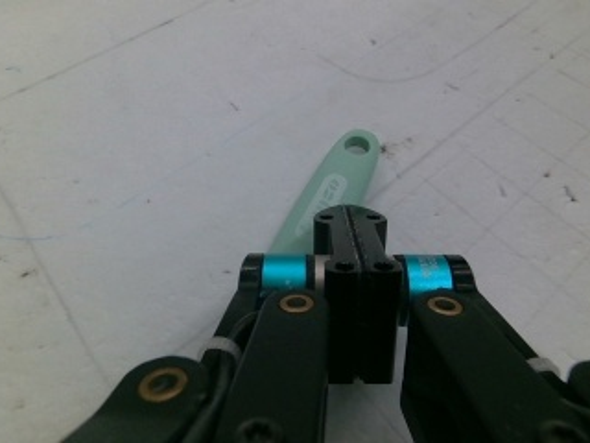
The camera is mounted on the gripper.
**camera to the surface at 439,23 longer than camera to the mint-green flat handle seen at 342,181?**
Yes.

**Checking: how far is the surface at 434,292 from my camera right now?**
Approx. 7.0 cm.

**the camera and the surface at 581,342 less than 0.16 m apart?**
Yes.

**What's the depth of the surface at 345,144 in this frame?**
Approx. 12.8 cm.

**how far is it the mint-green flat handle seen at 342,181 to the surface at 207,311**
Approx. 5.0 cm.

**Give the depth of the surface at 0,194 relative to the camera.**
Approx. 13.2 cm.

